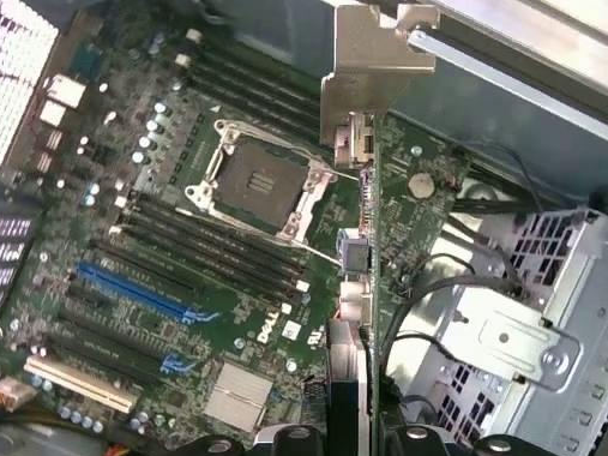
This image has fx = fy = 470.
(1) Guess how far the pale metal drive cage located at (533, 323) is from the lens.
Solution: 286 mm
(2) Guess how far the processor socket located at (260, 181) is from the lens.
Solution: 369 mm
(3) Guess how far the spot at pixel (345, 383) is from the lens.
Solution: 129 mm
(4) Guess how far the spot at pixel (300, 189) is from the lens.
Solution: 367 mm
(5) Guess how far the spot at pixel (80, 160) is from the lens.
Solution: 371 mm
